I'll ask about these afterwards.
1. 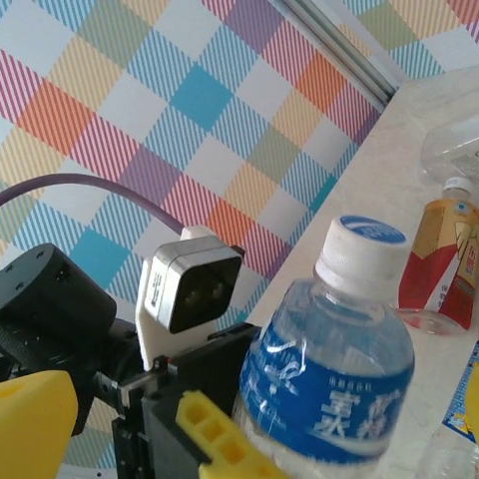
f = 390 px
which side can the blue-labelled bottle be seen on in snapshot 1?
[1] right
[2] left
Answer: [1]
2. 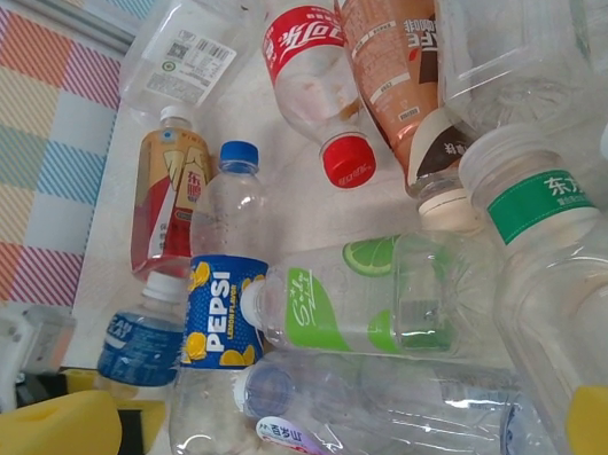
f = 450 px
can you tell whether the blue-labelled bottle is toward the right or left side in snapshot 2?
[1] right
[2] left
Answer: [2]
